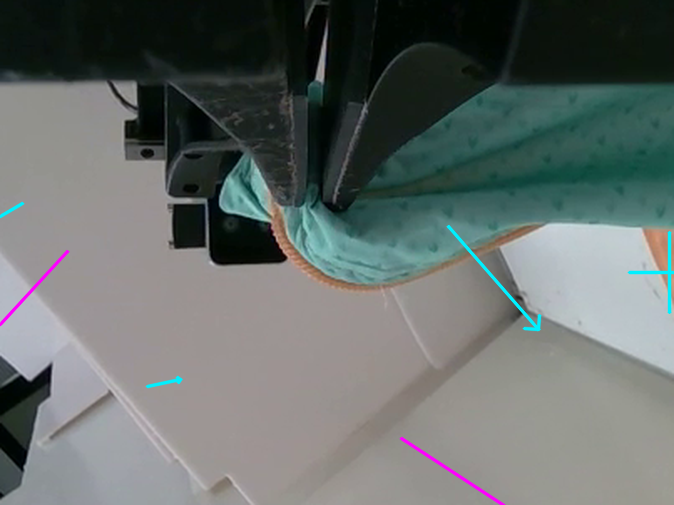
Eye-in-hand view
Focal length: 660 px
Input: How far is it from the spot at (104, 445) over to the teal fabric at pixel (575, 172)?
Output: 54.8 inches
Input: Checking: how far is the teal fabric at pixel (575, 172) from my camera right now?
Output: 6.0 inches
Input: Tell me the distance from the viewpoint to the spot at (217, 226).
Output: 12.8 inches
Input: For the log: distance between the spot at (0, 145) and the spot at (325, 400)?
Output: 20.6 inches
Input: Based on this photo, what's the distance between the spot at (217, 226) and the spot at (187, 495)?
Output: 33.6 inches
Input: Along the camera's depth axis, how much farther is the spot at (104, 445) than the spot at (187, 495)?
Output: 12.1 inches
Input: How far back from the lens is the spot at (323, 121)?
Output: 5.2 inches
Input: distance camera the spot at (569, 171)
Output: 6.1 inches
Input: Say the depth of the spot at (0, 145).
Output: 27.4 inches
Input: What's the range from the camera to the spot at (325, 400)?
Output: 35.7 inches
